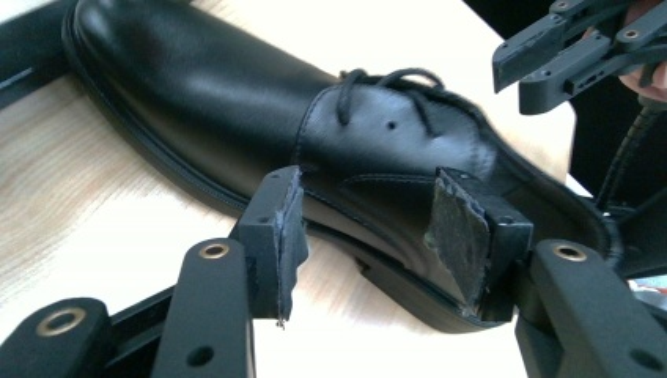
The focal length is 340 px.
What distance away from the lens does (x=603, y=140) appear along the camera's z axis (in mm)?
1338

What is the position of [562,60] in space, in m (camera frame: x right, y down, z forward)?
(0.107, -0.060, 0.159)

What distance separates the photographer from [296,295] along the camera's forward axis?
0.602ft

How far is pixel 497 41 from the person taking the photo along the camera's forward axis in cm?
43.2

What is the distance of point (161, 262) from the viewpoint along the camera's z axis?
0.16 metres

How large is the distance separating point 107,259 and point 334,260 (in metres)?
0.11

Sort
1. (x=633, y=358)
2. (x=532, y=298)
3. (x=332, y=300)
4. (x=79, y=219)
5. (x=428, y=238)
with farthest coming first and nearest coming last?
(x=332, y=300)
(x=79, y=219)
(x=428, y=238)
(x=532, y=298)
(x=633, y=358)

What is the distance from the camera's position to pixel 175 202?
0.18 m

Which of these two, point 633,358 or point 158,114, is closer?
point 633,358

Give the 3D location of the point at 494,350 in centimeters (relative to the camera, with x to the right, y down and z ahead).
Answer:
(10.8, 10.8, 22.7)

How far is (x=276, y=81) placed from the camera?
150mm

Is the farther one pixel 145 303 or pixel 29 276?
pixel 29 276

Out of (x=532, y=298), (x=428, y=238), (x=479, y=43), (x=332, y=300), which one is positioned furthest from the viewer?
(x=479, y=43)

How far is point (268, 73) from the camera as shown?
0.15m

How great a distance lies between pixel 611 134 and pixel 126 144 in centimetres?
164.2

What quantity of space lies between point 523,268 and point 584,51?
13.8 cm

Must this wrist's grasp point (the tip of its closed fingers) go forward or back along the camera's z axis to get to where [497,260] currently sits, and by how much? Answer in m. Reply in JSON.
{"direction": "back", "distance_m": 0.037}

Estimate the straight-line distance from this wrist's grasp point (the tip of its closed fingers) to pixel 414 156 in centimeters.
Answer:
3.8

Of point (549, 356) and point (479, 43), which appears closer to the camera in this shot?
point (549, 356)

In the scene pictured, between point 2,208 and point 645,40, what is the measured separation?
288 mm

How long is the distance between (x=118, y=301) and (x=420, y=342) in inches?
6.41

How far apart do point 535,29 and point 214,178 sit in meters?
0.18

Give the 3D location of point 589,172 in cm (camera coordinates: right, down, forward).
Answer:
(110.6, -7.3, 146.7)

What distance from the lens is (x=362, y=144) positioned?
0.14 m

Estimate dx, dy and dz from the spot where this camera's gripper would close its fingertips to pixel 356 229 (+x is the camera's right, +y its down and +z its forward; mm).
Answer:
(1, 11, 48)

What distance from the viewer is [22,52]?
16.4 centimetres

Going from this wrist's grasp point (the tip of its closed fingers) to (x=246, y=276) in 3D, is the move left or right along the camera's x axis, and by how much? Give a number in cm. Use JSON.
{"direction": "left", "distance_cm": 2.6}
